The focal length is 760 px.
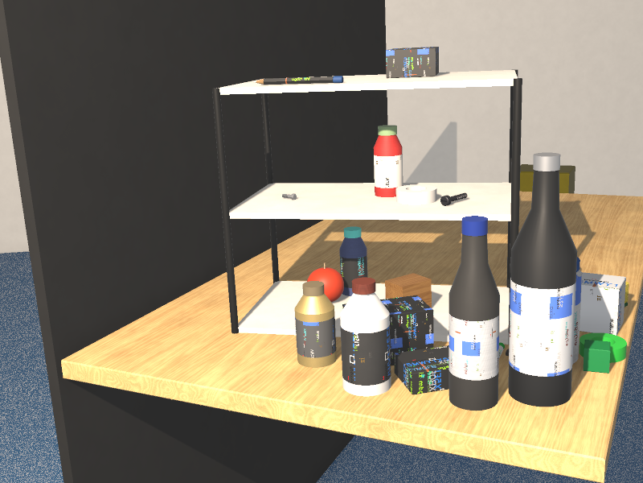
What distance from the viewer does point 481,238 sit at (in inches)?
34.59

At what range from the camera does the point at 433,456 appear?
2.088 meters

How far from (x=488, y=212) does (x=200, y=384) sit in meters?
0.466

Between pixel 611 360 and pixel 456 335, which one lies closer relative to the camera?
pixel 456 335

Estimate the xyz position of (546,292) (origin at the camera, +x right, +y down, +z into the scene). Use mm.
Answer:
(261, 59, 881)

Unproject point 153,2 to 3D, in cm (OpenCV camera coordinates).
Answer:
(-27.9, -39.5, 125.6)

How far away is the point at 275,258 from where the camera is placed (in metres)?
1.403

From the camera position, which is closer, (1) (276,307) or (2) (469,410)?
(2) (469,410)

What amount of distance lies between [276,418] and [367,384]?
0.127 meters

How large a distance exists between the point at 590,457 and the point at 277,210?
56.3cm

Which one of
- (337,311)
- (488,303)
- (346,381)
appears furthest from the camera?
(337,311)

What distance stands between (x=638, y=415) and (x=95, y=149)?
1.816m

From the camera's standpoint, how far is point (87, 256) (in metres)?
1.158

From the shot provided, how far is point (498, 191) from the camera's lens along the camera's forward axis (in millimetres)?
1213

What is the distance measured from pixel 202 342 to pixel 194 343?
0.012m

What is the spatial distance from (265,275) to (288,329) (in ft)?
1.047

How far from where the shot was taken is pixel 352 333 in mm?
950

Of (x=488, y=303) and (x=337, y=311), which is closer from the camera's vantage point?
(x=488, y=303)

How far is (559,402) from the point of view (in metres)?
0.920

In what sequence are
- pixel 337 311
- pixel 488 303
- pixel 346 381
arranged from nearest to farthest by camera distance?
pixel 488 303, pixel 346 381, pixel 337 311

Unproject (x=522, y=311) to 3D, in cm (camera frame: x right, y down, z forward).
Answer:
(23.9, 8.3, 90.1)

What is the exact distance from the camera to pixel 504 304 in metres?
1.241

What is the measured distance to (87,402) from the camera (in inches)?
46.50
